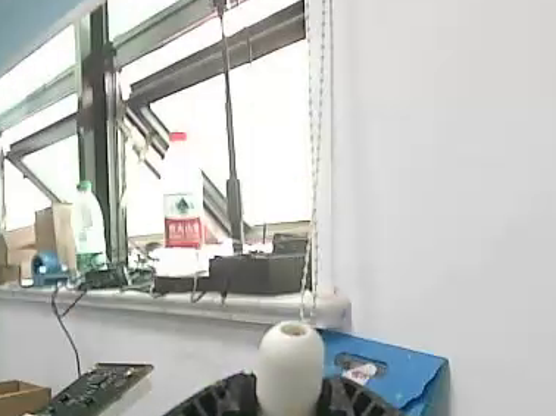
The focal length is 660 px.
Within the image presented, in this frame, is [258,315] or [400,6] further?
[258,315]

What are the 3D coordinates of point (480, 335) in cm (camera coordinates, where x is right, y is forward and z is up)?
(18.5, 59.0, -11.7)

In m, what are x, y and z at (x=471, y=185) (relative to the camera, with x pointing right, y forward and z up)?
(0.179, 0.605, 0.021)

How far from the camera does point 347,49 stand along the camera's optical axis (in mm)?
747

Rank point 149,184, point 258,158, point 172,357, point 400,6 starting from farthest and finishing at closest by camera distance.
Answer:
1. point 149,184
2. point 258,158
3. point 172,357
4. point 400,6

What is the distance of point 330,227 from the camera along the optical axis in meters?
0.762

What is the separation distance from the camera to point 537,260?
1.795 feet

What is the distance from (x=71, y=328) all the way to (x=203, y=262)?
0.497m

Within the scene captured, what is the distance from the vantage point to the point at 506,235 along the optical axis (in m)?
0.573

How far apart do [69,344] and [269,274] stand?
75.2cm

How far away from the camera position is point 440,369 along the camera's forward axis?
0.613 metres

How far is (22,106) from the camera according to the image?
228.0 cm

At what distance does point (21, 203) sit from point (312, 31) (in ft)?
5.945

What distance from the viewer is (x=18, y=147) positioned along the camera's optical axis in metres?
2.334

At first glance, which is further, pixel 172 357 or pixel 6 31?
pixel 6 31

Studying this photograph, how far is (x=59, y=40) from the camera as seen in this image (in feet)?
6.618

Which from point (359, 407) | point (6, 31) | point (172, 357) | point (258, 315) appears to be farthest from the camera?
point (6, 31)

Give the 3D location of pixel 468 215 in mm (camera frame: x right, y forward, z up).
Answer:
(177, 606, -6)

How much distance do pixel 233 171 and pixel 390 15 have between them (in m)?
0.497

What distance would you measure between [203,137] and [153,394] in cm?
46.6

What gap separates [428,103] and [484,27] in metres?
0.086

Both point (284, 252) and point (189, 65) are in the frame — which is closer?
point (284, 252)

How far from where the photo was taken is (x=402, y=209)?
0.672 meters
